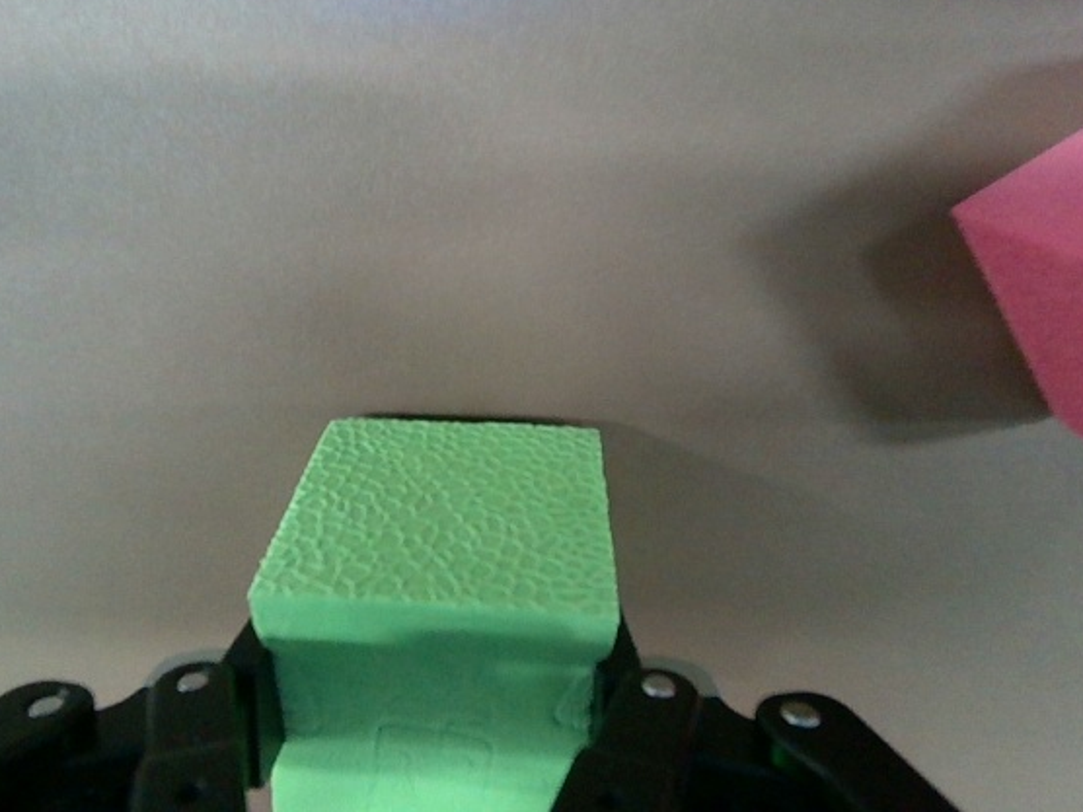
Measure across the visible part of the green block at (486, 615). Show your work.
Physical size: about 5.9 cm
Opposite edges: (252, 615), (618, 615)
Apparent size = 618 - 252 = 366 px
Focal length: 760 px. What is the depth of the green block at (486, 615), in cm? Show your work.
Depth = focal length * physical size / apparent size = 760 * 5.9 / 366 = 12.3 cm
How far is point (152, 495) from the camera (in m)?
0.192
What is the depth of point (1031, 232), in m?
0.136
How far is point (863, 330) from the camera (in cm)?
16.8
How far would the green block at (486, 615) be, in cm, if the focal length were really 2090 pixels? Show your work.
Depth = focal length * physical size / apparent size = 2090 * 5.9 / 366 = 33.7 cm
